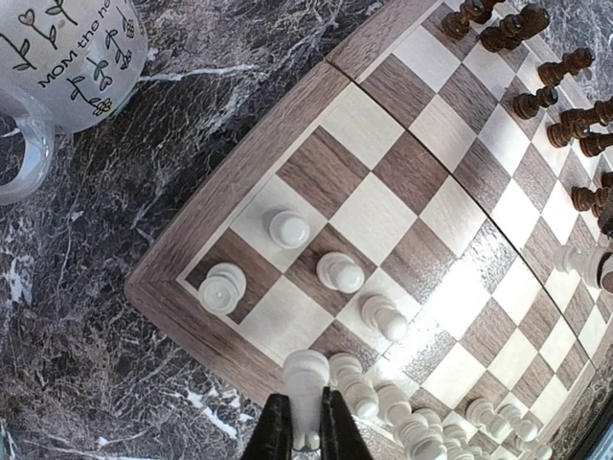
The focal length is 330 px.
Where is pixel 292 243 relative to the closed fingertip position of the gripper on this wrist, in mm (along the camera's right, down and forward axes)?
(-5, -49, 40)

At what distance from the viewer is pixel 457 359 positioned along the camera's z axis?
0.15m

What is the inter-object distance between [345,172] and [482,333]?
111 millimetres

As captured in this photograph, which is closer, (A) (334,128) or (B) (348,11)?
(A) (334,128)

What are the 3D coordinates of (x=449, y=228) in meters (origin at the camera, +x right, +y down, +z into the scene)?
(0.073, -0.001, 0.147)

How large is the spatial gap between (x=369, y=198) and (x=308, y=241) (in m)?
0.03

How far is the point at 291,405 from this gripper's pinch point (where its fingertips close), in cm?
0.8

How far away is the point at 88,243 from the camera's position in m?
0.15

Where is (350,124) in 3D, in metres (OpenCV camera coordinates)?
(0.023, -0.048, 0.141)

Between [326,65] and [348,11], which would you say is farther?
[348,11]

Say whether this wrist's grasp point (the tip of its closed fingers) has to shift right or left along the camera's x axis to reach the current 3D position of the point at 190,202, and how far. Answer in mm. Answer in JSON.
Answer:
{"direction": "left", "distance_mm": 49}

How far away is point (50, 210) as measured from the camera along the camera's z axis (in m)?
0.15

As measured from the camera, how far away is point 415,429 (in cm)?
10.7

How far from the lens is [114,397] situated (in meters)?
0.15

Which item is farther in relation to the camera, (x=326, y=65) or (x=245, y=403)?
(x=245, y=403)

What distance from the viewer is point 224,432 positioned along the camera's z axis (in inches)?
6.37

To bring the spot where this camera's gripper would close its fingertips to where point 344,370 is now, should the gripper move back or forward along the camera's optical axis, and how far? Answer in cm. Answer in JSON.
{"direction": "forward", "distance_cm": 3.8}

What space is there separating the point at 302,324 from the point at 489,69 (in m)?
0.17

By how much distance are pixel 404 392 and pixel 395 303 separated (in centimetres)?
4.9

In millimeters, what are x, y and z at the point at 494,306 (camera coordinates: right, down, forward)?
(104, 40, 150)

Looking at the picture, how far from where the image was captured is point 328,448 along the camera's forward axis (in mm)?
66

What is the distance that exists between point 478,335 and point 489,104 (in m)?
0.12

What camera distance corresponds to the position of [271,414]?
7.7 centimetres

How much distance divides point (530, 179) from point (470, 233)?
2.16 inches

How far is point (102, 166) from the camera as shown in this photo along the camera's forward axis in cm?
15.4
